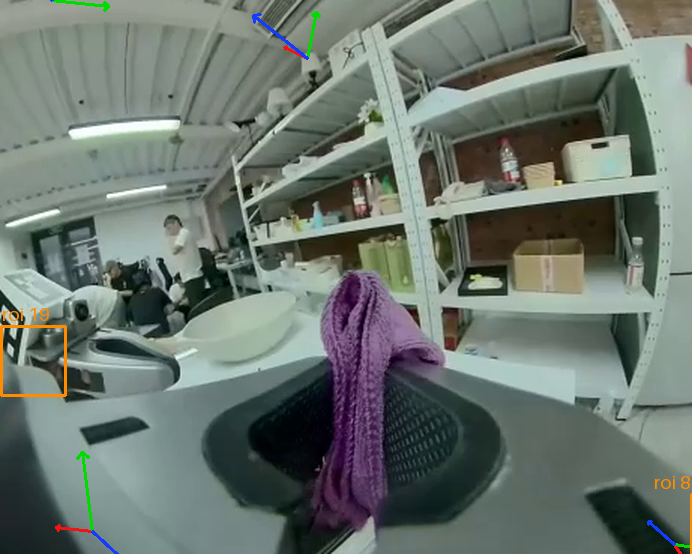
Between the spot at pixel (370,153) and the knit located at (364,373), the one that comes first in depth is the knit located at (364,373).
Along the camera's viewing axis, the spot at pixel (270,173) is 243.2 cm out.
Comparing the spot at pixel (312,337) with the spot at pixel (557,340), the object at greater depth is the spot at pixel (557,340).
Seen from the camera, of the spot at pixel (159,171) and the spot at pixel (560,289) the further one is the spot at pixel (159,171).
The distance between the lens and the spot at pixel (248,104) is 245.2 cm.
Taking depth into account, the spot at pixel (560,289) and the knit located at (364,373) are 103.1 cm apart.
